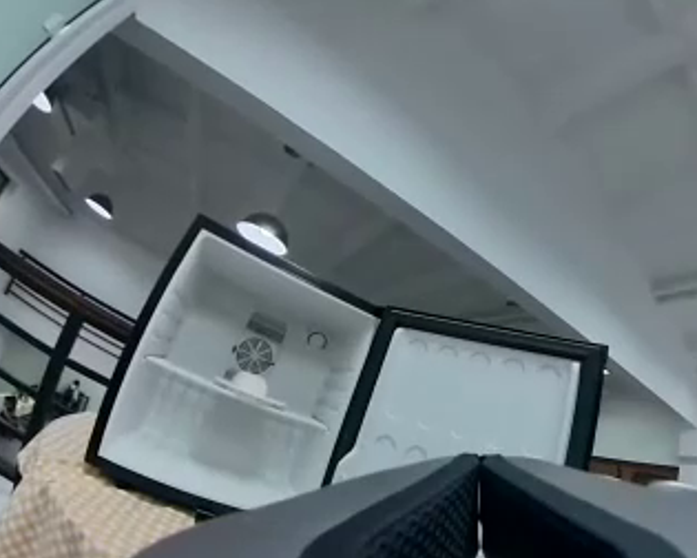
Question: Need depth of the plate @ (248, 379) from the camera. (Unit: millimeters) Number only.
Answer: 681

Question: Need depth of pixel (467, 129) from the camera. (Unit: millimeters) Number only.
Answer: 2229

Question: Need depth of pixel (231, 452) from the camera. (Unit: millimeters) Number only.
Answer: 727

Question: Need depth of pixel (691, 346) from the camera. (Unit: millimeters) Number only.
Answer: 3291

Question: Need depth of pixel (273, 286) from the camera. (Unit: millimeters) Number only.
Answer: 721

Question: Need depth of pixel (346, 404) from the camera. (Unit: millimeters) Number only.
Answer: 617

